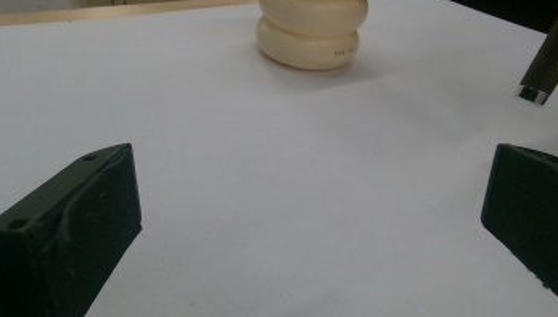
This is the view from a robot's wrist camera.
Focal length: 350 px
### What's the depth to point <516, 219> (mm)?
Roughly 84 millimeters.

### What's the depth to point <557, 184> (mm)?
Roughly 74 millimeters.

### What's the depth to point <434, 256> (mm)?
Roughly 181 millimeters.

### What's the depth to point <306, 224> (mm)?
Roughly 187 millimeters.

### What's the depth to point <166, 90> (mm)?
Roughly 273 millimeters.

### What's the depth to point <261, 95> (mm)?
Roughly 285 millimeters.

